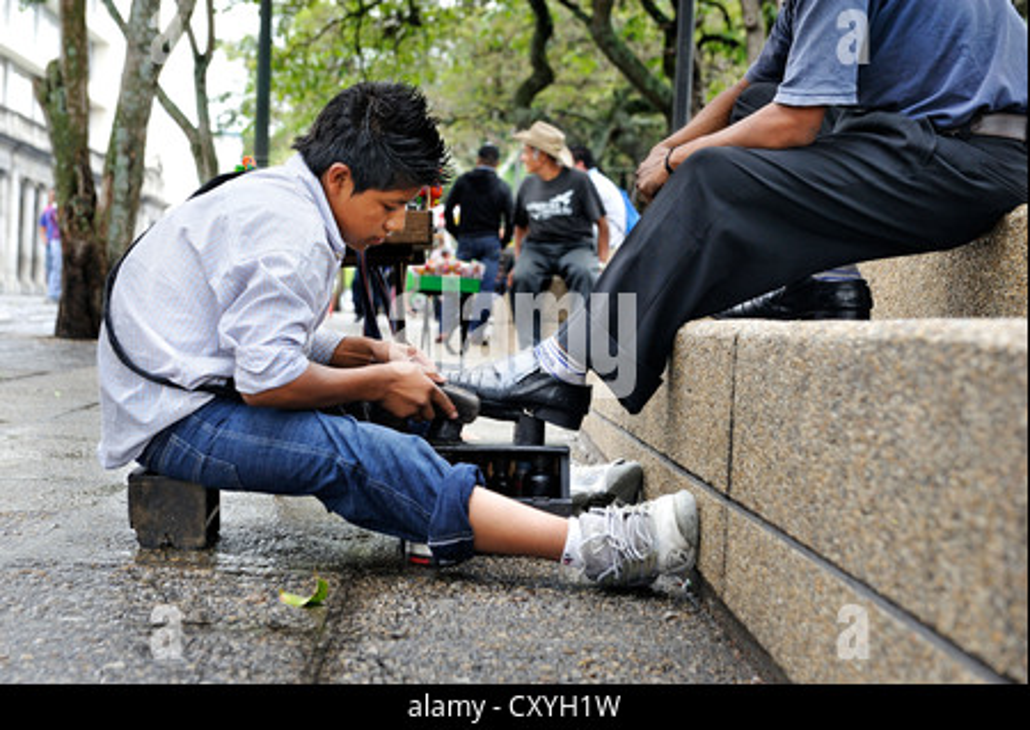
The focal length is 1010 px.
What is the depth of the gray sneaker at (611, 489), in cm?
317.6
